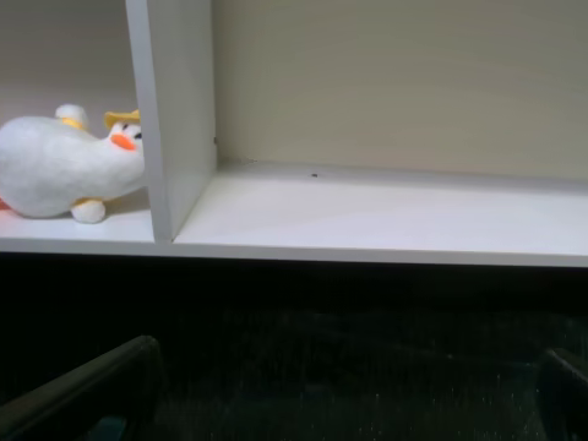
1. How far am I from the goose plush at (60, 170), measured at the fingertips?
29.2 centimeters
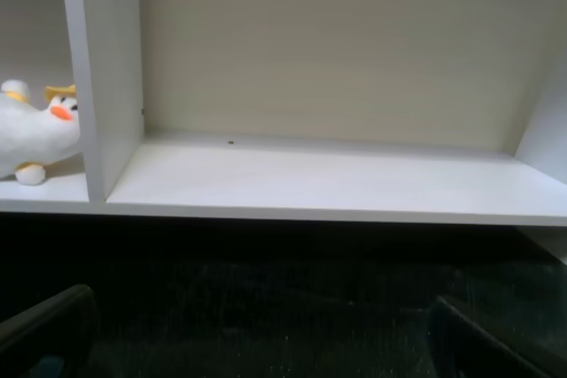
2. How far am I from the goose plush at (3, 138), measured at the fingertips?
29.3 centimeters
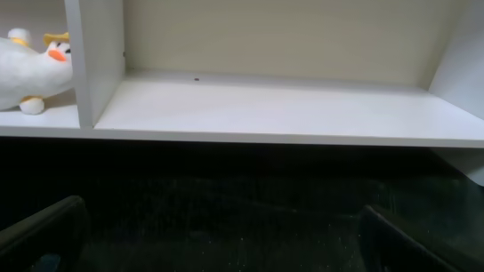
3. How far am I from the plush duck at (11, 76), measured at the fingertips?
29.3 centimeters
